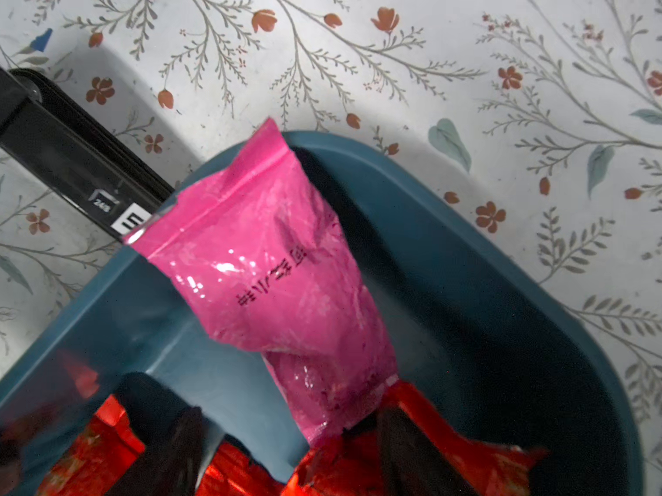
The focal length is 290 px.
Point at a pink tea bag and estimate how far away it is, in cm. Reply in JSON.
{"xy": [247, 245], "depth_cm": 8.8}
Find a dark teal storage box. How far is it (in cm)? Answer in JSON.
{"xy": [459, 341], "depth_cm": 14.4}
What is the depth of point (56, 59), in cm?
17.2
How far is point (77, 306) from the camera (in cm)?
9.0
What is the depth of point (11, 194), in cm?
16.5
